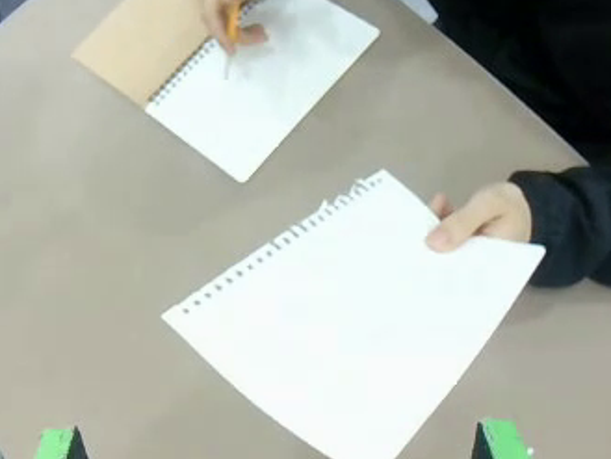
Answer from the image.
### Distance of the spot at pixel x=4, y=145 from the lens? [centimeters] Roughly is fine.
70

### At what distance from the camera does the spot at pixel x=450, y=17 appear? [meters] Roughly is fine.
0.78

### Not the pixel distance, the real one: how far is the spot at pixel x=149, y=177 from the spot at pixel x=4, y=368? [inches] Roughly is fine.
9

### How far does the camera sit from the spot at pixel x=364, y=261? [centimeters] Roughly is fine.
42

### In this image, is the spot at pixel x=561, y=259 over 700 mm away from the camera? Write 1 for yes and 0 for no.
0

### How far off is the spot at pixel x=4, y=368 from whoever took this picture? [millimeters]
612

